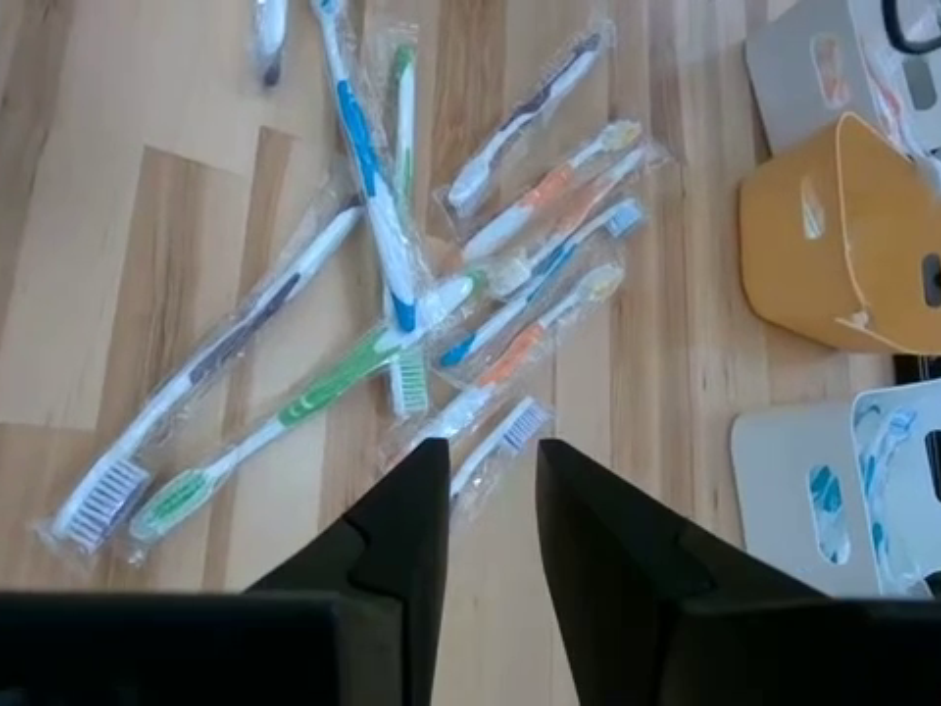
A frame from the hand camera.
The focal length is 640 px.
Would the gripper fingertips undershoot the white toothbrush near [469, 187] given a forward move of 10 centimetres? Yes or no?
yes
Can you tell me which way the gripper should slide sideways to avoid the white bin near [789, 440]?
left
On the screen, which way vertically is the white toothbrush near [469, 187] from the white bin near [789, 440]? Up or down?
up
If the robot picked up the white toothbrush near [469, 187], which horizontal direction would it need to carry it to reach the white bin near [789, 440]?
right
